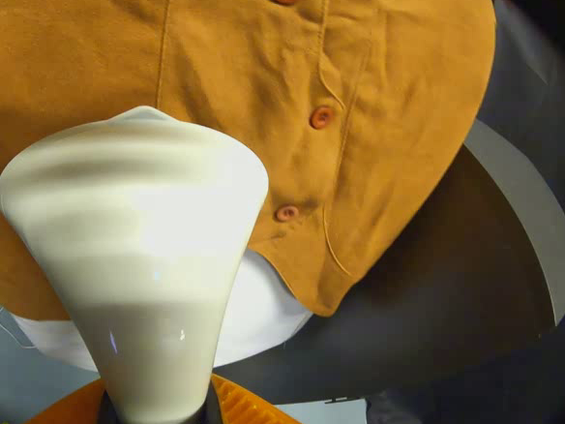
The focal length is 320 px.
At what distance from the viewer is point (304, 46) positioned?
135 millimetres

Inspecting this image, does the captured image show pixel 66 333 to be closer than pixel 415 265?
Yes

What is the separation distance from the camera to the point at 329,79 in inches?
6.04

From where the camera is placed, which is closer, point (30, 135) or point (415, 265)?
point (30, 135)

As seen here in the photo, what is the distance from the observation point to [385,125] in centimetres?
18.8

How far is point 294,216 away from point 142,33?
140 mm

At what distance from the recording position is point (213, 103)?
0.133 meters

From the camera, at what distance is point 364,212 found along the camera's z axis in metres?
0.225

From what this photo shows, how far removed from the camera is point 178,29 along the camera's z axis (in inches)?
4.19

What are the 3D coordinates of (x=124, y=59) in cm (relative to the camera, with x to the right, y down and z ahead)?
(-5.6, -7.4, 10.5)

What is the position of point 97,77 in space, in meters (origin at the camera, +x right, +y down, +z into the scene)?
(-0.069, -0.067, 0.104)

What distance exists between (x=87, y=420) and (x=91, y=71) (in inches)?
6.11

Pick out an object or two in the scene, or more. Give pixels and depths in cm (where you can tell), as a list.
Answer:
- cream garment steamer (135,272)
- mustard-brown buttoned garment (77,30): 8.7 cm

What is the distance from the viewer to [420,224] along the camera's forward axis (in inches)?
9.96

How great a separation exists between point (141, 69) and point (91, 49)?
0.023m

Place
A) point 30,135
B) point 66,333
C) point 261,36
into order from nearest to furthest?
point 30,135 → point 261,36 → point 66,333

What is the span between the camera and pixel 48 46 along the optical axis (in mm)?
85

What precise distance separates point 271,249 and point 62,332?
0.508ft
